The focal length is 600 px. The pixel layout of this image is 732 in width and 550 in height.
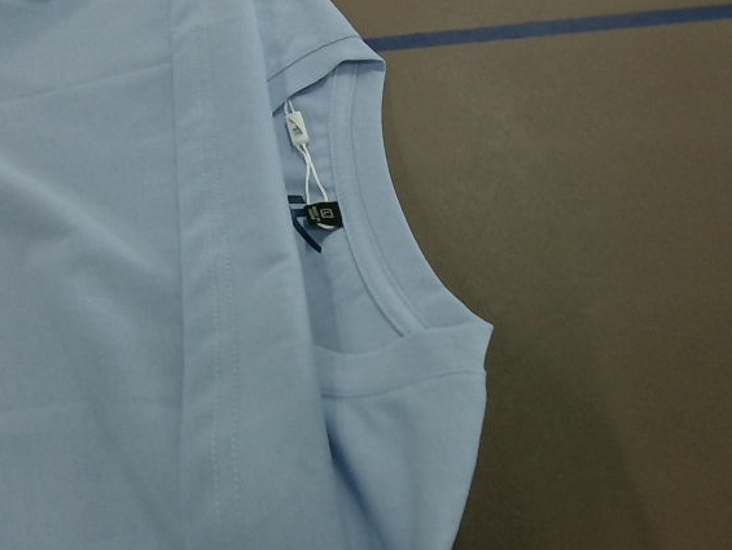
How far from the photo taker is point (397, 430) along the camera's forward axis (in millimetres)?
199

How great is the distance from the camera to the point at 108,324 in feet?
0.801

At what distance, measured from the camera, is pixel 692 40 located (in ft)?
0.984

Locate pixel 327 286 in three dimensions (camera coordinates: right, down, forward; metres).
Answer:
(-0.016, 0.005, 0.245)

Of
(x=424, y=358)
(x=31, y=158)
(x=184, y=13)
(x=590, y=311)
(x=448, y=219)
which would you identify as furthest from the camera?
(x=184, y=13)

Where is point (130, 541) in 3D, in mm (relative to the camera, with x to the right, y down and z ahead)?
(-84, 95, 215)

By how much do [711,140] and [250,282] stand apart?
8.54 inches

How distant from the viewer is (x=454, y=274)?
249 mm

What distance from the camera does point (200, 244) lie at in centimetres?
24.7

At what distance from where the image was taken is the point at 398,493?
0.618 ft

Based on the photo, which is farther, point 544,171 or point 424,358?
point 544,171

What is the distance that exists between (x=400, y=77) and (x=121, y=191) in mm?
144

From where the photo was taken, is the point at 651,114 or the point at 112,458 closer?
the point at 112,458

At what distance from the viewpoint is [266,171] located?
25.5 cm

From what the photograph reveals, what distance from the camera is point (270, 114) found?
0.889 ft

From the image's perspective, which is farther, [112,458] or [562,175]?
[562,175]

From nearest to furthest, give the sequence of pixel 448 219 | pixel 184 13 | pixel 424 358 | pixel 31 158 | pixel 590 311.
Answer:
pixel 424 358
pixel 590 311
pixel 448 219
pixel 31 158
pixel 184 13

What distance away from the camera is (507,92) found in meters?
0.291

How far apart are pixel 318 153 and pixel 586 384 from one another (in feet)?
0.494

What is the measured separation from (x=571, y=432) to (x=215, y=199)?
0.557 feet

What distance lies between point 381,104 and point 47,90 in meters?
0.167

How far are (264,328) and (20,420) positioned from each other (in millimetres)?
106

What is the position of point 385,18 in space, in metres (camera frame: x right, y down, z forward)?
(0.010, -0.135, 0.318)
